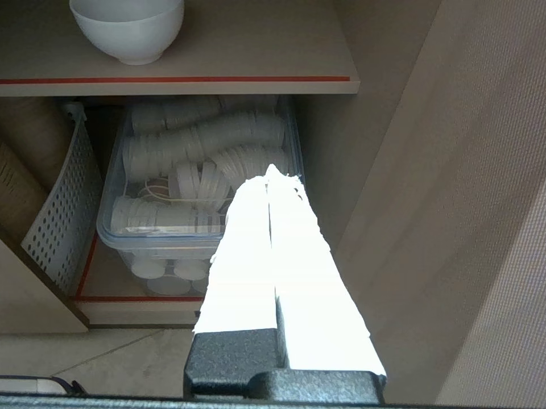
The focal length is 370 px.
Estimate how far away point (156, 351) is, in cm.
69.9
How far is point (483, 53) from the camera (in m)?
0.19
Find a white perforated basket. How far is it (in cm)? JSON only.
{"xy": [61, 226], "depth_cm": 62.9}
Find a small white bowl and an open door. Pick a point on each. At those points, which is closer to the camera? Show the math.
Small white bowl: pixel (128, 26), depth ≈ 34.5 cm
Open door: pixel (497, 199), depth ≈ 19.1 cm
Depths: 19.1 < 34.5
Closer to the camera: open door
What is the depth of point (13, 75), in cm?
39.2
